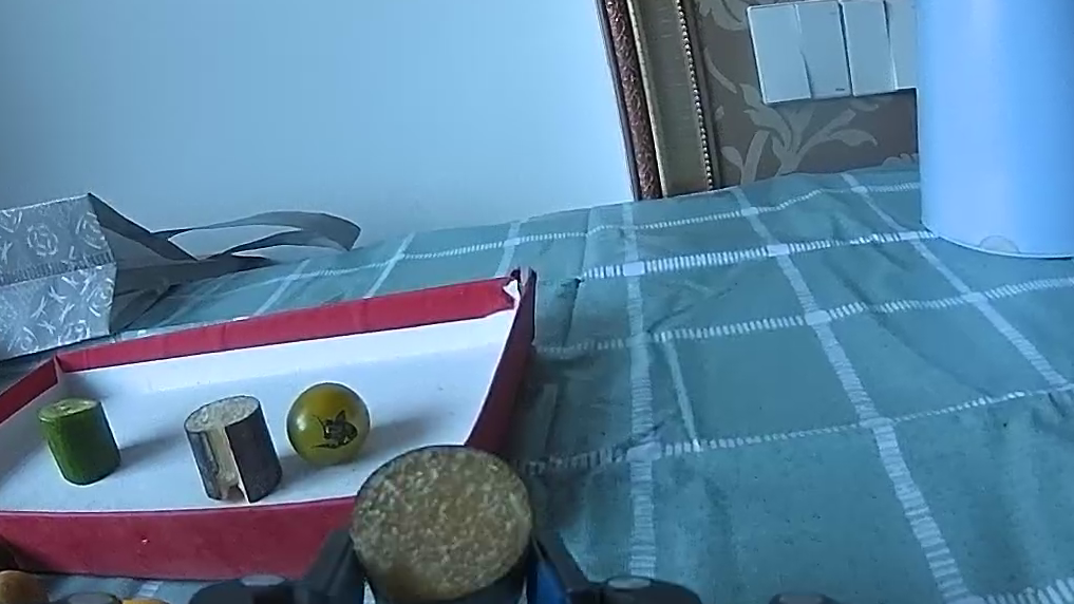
If the wrist camera rolled 180 degrees about its lens axis, on which side of the green tomato at x=326, y=419 would the blue kettle at x=1031, y=129 appear, right or left? Format: JSON
Answer:
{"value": "left"}
Would a coin placed midway between the blue kettle at x=1031, y=129 and the green tomato at x=326, y=419 be on the right of the green tomato at x=326, y=419 in the photo? Format: JSON
Answer:
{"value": "yes"}
